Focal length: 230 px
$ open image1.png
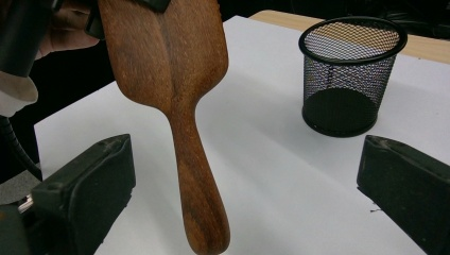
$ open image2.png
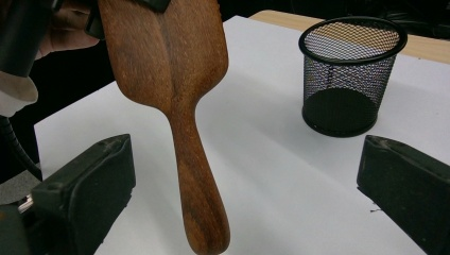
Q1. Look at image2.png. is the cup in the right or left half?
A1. right

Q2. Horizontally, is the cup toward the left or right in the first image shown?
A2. right

